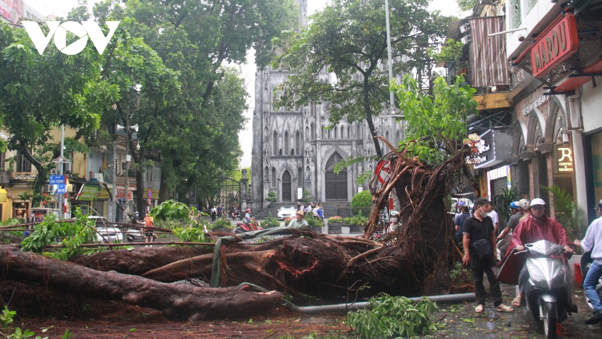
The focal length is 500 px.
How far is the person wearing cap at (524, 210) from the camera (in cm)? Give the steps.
Edges: (523, 198), (525, 219)
Actual span ≈ 36.5 cm
Span in the image = √((525 - 523)² + (219 - 198)²) = 21 px
Depth = focal length · actual span / span in the image = 500 · 36.5 / 21 = 869.0 cm
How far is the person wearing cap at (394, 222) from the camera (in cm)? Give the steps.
Edges: (396, 210), (394, 231)
Actual span ≈ 34.4 cm
Span in the image = √((396 - 394)² + (231 - 210)²) = 21 px
Depth = focal length · actual span / span in the image = 500 · 34.4 / 21 = 819.0 cm
